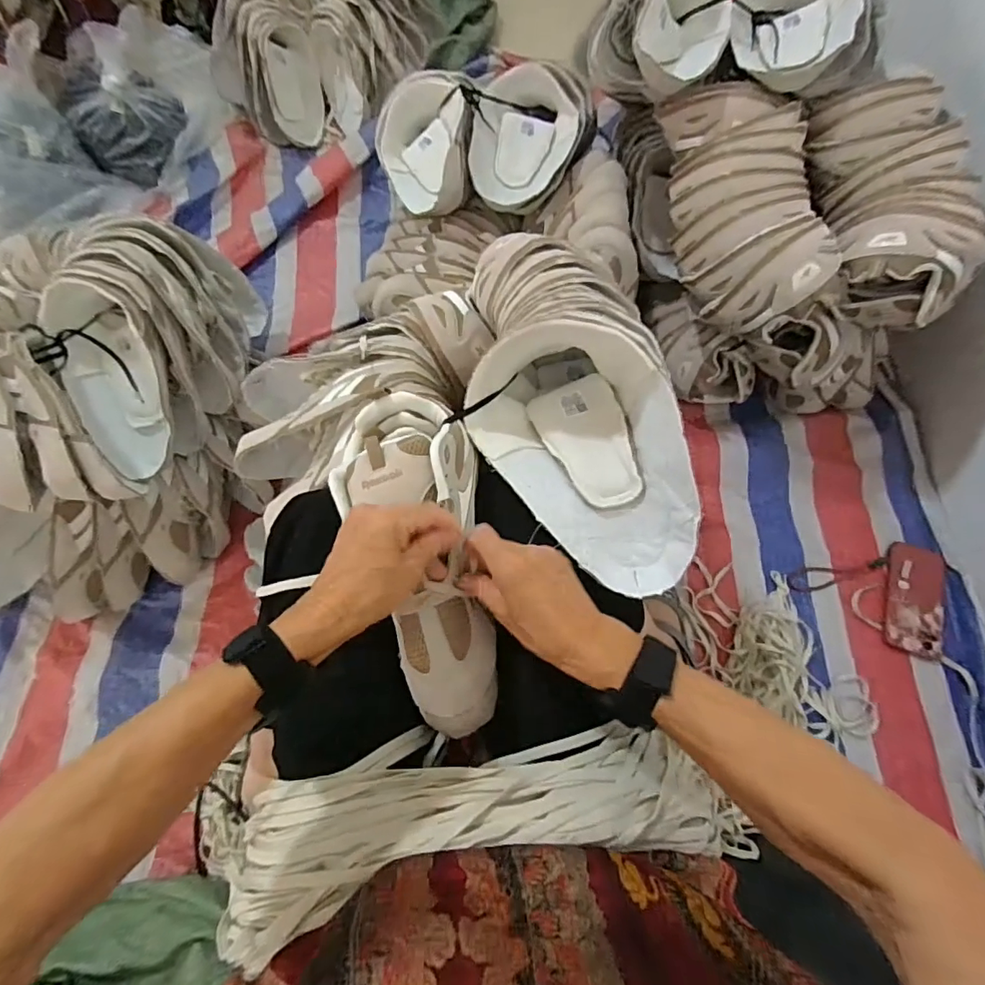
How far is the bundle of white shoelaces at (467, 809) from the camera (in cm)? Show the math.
Edge pixels: (215, 942), (735, 805)
True size ≈ 38.8 cm
Size in pixels = sqrt((735 - 215)^2 + (942 - 805)^2) = 538 px
Focal length ≈ 520 px
Depth = focal length * true size / size in pixels = 520 * 38.8 / 538 = 37.5 cm
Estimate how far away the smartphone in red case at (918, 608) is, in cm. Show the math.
Edge pixels: (919, 548), (913, 656)
True size ≈ 15.9 cm
Size in pixels = sqrt((919 - 913)^2 + (656 - 548)^2) = 108 px
Depth = focal length * true size / size in pixels = 520 * 15.9 / 108 = 76.6 cm
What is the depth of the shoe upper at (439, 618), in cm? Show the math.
Edge pixels: (370, 402), (493, 713)
True size ≈ 26.8 cm
Size in pixels = sqrt((493 - 370)^2 + (713 - 402)^2) = 334 px
Depth = focal length * true size / size in pixels = 520 * 26.8 / 334 = 41.7 cm
